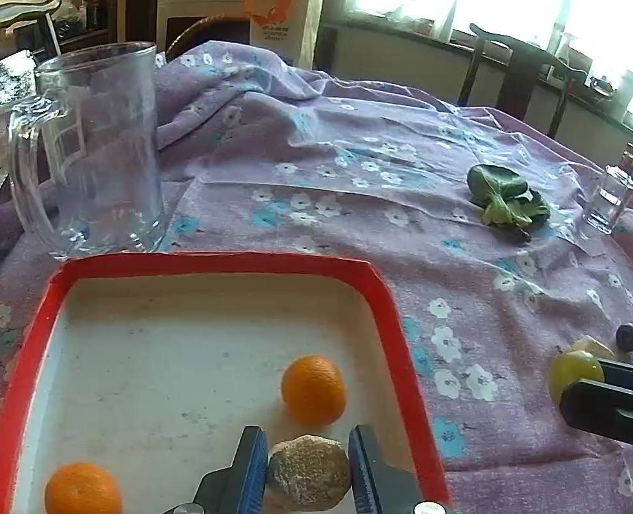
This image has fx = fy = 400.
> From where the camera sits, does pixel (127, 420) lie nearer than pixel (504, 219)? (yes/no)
Yes.
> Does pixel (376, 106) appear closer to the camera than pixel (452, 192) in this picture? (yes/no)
No.
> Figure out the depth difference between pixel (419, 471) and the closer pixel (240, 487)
Approximately 8.4cm.
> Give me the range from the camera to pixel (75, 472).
Approximately 12.4cm.
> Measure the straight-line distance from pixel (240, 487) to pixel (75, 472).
Approximately 9.8cm.
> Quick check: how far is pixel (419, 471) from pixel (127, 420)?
Approximately 15.0cm.
